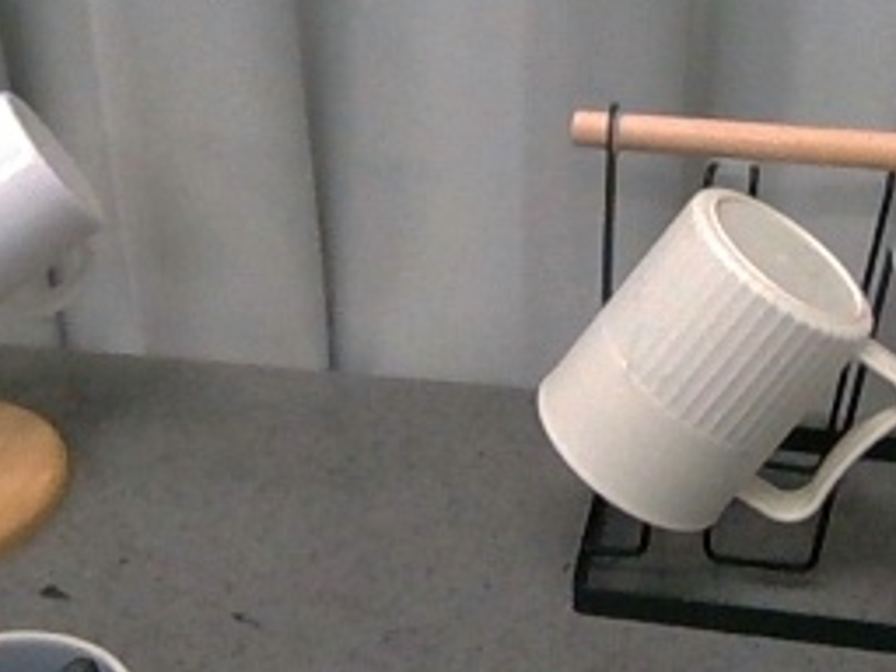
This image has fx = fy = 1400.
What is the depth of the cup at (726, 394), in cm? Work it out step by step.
Actual size ≈ 11.1 cm
Opposite edges: (631, 512), (835, 263)
Size in the image = √((835 - 631)² + (512 - 263)²) = 322 px
Distance from the camera = focal length · actual size / size in the image = 1400 · 11.1 / 322 = 48.3 cm
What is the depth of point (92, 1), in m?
0.598
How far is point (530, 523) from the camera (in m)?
0.589
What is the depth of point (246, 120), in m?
0.629
